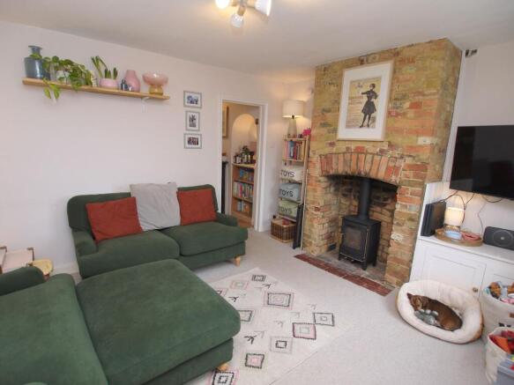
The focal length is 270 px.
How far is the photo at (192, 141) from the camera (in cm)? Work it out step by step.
Edge pixels: (183, 140), (202, 140)
Physical span: about 21.8 cm
Apparent span = 202 - 183 = 19 px
Distance from the camera = focal length * physical span / apparent span = 270 * 21.8 / 19 = 309.8 cm
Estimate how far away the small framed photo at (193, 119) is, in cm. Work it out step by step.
Edge pixels: (192, 110), (192, 131)
Physical span: about 24.8 cm
Apparent span = 131 - 110 = 21 px
Distance from the camera = focal length * physical span / apparent span = 270 * 24.8 / 21 = 318.9 cm
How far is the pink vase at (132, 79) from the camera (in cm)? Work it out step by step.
Edge pixels: (127, 69), (138, 92)
Physical span: about 24.4 cm
Apparent span = sqrt((138 - 127)^2 + (92 - 69)^2) = 25 px
Distance from the camera = focal length * physical span / apparent span = 270 * 24.4 / 25 = 263.5 cm
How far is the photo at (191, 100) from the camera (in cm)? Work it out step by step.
Edge pixels: (183, 99), (202, 99)
Physical span: about 21.8 cm
Apparent span = 202 - 183 = 19 px
Distance from the camera = focal length * physical span / apparent span = 270 * 21.8 / 19 = 309.8 cm
